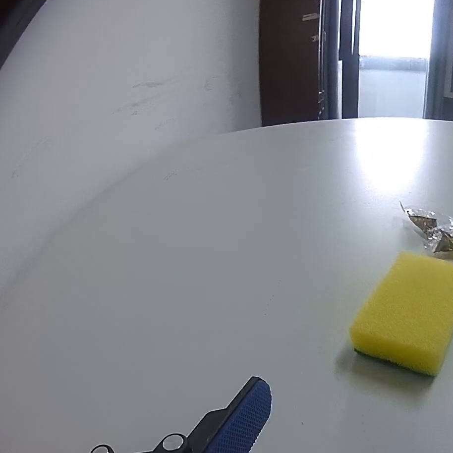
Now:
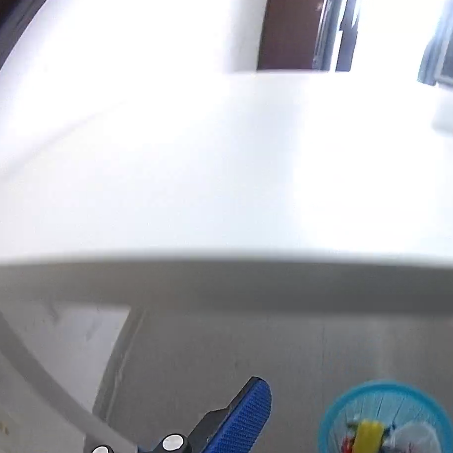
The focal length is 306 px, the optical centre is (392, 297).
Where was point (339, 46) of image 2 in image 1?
[341, 78]
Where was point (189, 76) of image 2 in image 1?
[187, 141]
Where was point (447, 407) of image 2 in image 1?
out of view
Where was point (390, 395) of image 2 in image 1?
out of view
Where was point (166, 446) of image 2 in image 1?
on the gripper
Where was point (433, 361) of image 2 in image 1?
out of view
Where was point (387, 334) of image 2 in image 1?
hidden
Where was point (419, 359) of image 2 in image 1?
out of view
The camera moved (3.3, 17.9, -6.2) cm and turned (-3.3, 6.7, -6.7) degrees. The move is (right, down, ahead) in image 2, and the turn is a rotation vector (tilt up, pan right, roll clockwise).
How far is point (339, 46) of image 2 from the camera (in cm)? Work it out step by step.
In image 1: (341, 78)
Lens distortion: too large to triangulate
Depth by eye ≈ 234.2 cm
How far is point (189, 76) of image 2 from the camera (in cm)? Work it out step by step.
In image 1: (187, 141)
Lens distortion: too large to triangulate
Depth by eye ≈ 82.3 cm
